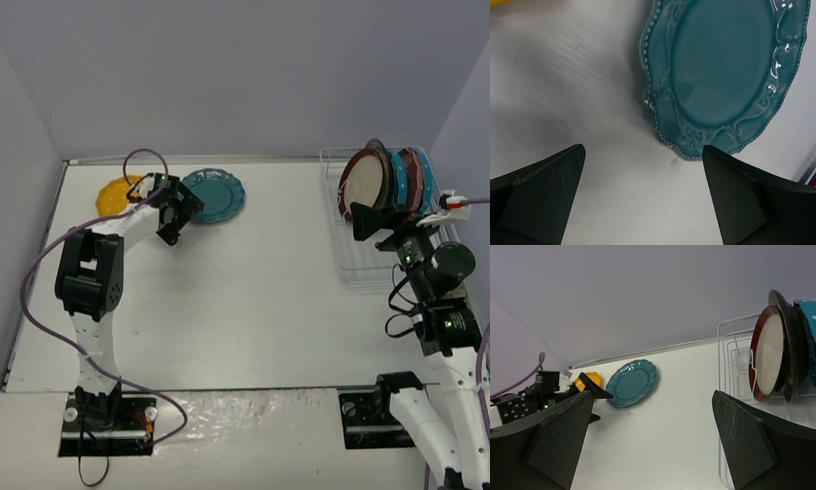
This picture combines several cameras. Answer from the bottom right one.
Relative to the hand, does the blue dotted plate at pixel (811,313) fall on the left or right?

Right

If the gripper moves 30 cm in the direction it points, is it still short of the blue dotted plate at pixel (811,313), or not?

No

